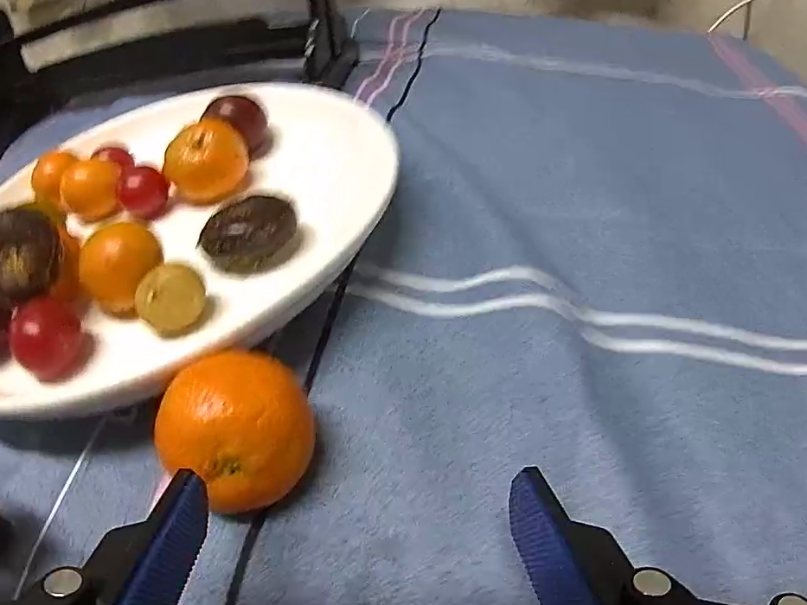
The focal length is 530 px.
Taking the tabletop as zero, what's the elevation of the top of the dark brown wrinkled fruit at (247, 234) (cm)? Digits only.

3.0

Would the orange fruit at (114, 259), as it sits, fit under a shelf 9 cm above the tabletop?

yes

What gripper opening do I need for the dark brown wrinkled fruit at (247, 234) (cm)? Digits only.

3.9

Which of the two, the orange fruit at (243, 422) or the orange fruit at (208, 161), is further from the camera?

orange fruit at (208, 161)

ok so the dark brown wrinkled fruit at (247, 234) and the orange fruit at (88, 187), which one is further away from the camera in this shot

orange fruit

